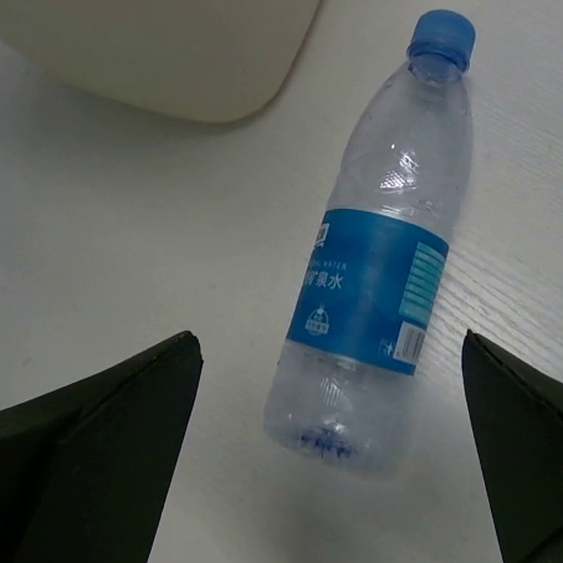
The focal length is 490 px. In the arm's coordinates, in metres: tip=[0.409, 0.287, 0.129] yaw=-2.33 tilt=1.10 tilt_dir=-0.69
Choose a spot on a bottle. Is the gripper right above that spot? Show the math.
Bottle: pixel (341, 398)
Spot straight below the gripper: (352, 357)
Gap right in the image ~ -0.005 m
Gap up in the image ~ -0.018 m
Image right, in the arm's axes = (cos(yaw), sin(yaw)) = (cos(-2.33), sin(-2.33)) = (-0.688, -0.725)
Image up, in the arm's axes = (-sin(yaw), cos(yaw)) = (0.725, -0.688)
Move = gap right * image right + gap up * image up = -0.005 * (-0.688, -0.725) + (-0.018) * (0.725, -0.688) = (-0.010, 0.016) m
New position = tip + move = (0.409, 0.287) + (-0.010, 0.016) = (0.399, 0.303) m
Length of the move = sqrt((-0.010)**2 + 0.016**2) = 0.019 m
Lined up (within 0.02 m)? 0.019 < 0.02, so yes
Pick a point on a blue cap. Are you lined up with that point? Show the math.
Blue cap: pixel (443, 31)
Spot straight below the gripper: (352, 357)
Gap right in the image ~ 0.042 m
Gap up in the image ~ 0.160 m
Image right, in the arm's axes = (cos(yaw), sin(yaw)) = (cos(-2.33), sin(-2.33)) = (-0.688, -0.725)
Image up, in the arm's axes = (-sin(yaw), cos(yaw)) = (0.725, -0.688)
Move = gap right * image right + gap up * image up = 0.042 * (-0.688, -0.725) + 0.160 * (0.725, -0.688) = (0.087, -0.141) m
New position = tip + move = (0.409, 0.287) + (0.087, -0.141) = (0.496, 0.146) m
Length of the move = sqrt(0.087**2 + (-0.141)**2) = 0.166 m
Lined up (within 0.02 m)? 0.166 >= 0.02, so no
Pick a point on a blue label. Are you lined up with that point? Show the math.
Blue label: pixel (377, 265)
Spot straight below the gripper: (352, 357)
Gap right in the image ~ 0.010 m
Gap up in the image ~ 0.039 m
Image right, in the arm's axes = (cos(yaw), sin(yaw)) = (cos(-2.33), sin(-2.33)) = (-0.688, -0.725)
Image up, in the arm's axes = (-sin(yaw), cos(yaw)) = (0.725, -0.688)
Move = gap right * image right + gap up * image up = 0.010 * (-0.688, -0.725) + 0.039 * (0.725, -0.688) = (0.021, -0.034) m
New position = tip + move = (0.409, 0.287) + (0.021, -0.034) = (0.430, 0.253) m
Length of the move = sqrt(0.021**2 + (-0.034)**2) = 0.040 m
Lined up (within 0.02 m)? 0.040 >= 0.02, so no
